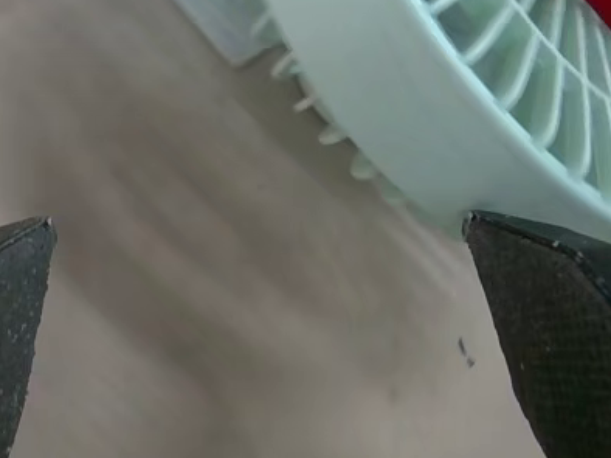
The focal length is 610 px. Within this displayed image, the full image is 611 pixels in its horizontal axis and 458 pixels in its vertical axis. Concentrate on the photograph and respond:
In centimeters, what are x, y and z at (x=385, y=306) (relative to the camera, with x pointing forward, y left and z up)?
(15.2, -1.9, -1.9)

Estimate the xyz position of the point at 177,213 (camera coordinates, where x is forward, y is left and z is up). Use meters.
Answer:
(0.134, 0.028, 0.003)

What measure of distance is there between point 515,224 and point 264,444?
0.066 m

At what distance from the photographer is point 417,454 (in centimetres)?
13.9

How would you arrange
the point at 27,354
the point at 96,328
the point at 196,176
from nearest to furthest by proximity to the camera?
the point at 27,354, the point at 96,328, the point at 196,176

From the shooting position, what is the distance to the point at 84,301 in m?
0.117

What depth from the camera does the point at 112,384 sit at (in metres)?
0.114

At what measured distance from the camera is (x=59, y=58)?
0.439 ft

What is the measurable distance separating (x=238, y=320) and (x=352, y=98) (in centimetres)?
5.8

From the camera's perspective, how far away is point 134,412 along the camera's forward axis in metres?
0.114

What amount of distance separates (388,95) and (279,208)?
0.061m

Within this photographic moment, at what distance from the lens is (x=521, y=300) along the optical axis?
0.090 metres

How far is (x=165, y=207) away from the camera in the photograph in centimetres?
13.3

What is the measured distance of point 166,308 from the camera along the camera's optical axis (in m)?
0.125

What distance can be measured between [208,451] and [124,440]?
1.6 centimetres

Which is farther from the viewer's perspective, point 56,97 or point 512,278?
point 56,97

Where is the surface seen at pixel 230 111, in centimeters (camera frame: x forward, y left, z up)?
(15.1, 1.9, 2.9)

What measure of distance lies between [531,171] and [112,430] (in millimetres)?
83

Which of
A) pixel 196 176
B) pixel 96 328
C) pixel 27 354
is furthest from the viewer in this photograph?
pixel 196 176

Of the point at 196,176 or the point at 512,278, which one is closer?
the point at 512,278

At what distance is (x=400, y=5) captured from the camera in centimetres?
8.5

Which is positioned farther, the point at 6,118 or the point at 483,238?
the point at 6,118

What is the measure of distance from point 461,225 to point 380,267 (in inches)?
2.10
